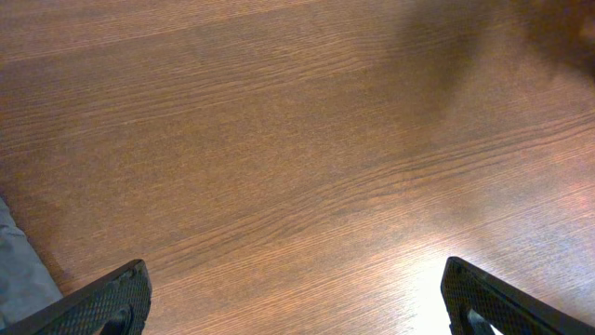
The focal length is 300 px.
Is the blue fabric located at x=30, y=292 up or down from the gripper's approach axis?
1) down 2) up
1
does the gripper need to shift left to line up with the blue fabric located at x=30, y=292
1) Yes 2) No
1
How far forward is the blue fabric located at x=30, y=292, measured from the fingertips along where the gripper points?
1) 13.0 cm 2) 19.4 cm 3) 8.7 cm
1
